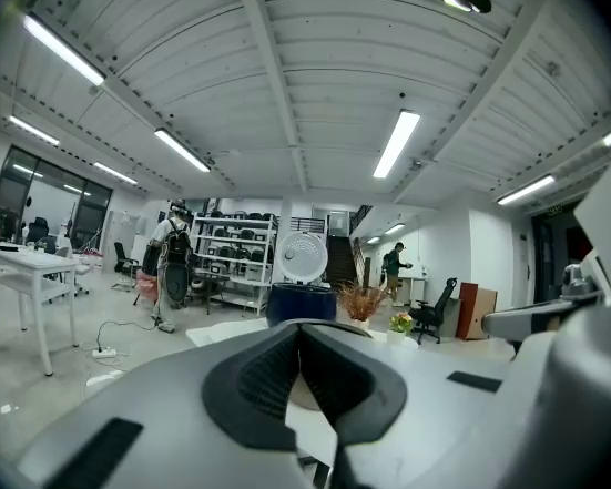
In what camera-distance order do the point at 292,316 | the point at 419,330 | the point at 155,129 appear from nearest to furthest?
the point at 292,316
the point at 155,129
the point at 419,330

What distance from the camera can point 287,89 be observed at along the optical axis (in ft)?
4.380

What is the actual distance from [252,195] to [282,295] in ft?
11.613

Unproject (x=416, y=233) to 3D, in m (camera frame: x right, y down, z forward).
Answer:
(2.892, -0.284, 3.979)

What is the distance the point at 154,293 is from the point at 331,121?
10.578 feet

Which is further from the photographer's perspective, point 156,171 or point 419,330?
point 156,171

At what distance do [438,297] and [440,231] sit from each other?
1400 mm

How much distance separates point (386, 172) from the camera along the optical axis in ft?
6.588

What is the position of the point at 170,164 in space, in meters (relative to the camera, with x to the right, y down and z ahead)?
(-2.729, -1.639, 2.620)

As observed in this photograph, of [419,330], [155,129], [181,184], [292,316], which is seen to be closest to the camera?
[292,316]

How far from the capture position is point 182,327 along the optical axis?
1656 millimetres

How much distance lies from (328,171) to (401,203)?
1.750m

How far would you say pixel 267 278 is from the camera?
3.220 metres

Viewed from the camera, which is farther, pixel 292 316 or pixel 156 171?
pixel 156 171

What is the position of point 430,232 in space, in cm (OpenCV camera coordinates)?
(294.0, -28.0, 346.9)

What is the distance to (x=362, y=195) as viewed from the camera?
11.210 ft

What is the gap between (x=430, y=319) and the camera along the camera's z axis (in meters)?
2.175

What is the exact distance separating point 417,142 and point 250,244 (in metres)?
3.199

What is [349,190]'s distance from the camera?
3423 millimetres

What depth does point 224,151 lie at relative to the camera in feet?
7.064

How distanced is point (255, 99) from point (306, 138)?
84.2 centimetres

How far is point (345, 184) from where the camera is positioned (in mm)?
3230

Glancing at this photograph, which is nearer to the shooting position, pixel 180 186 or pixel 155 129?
pixel 155 129
